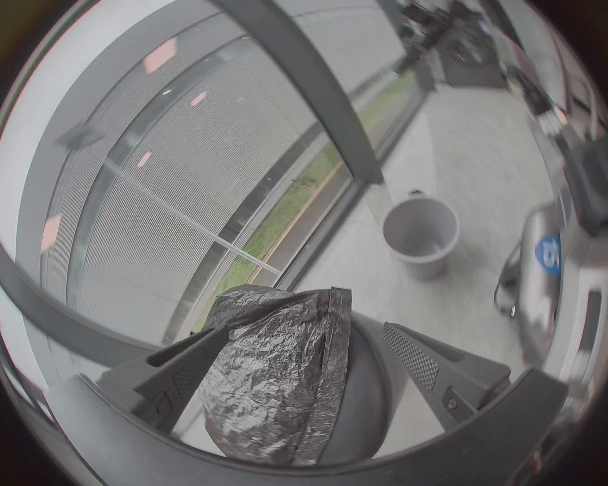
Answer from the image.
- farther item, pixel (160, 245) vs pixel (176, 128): pixel (160, 245)
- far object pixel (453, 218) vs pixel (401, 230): pixel (401, 230)
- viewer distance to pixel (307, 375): 15.8 centimeters
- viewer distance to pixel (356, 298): 65.1 centimeters
